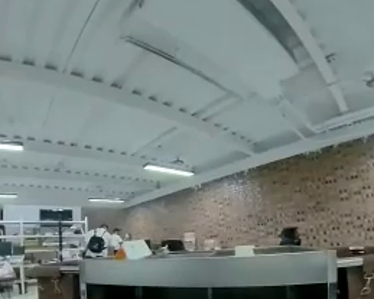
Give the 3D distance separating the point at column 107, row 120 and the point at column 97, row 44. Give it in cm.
roughly 133.1 cm
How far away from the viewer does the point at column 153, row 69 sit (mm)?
roughly 2412 mm
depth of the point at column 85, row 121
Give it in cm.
roughly 305.4 cm
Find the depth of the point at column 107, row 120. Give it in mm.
roughly 3127 mm
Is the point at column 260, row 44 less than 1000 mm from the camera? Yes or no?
no
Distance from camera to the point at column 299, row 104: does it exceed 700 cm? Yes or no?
no
